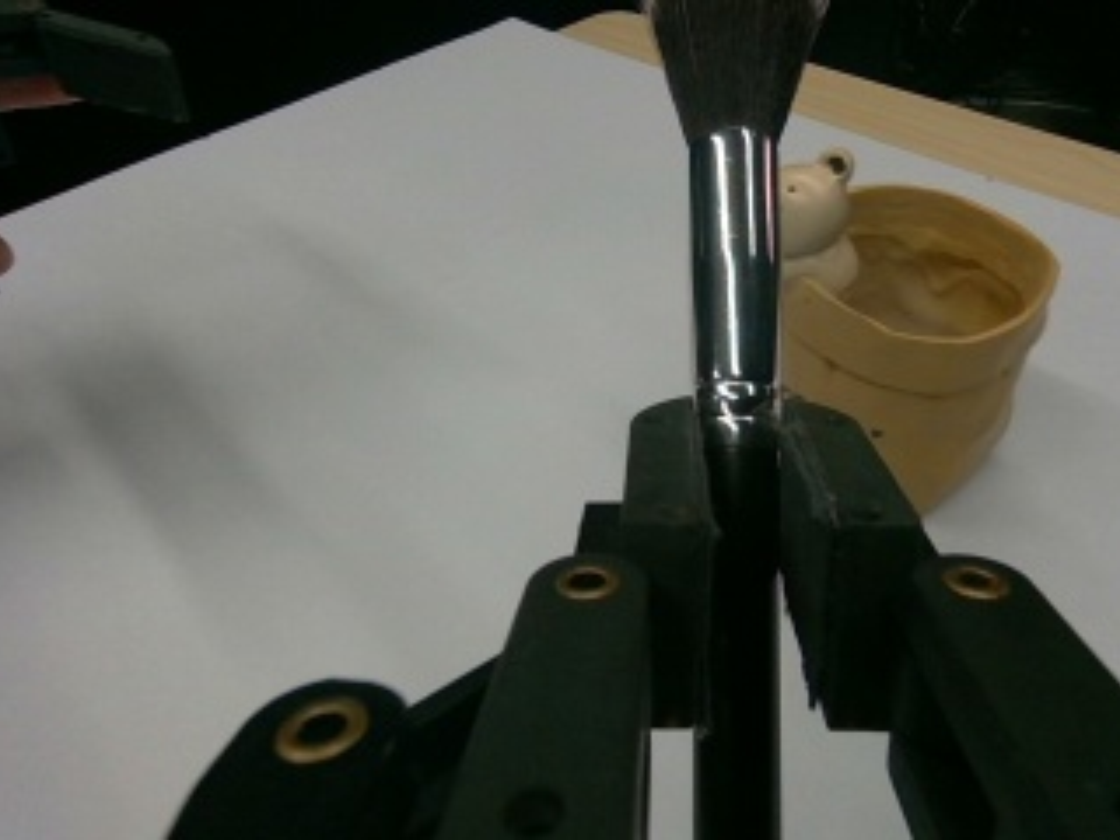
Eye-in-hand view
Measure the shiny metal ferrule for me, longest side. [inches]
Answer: Estimated 1.5 inches.
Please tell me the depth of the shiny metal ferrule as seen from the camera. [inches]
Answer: That's 3.5 inches.
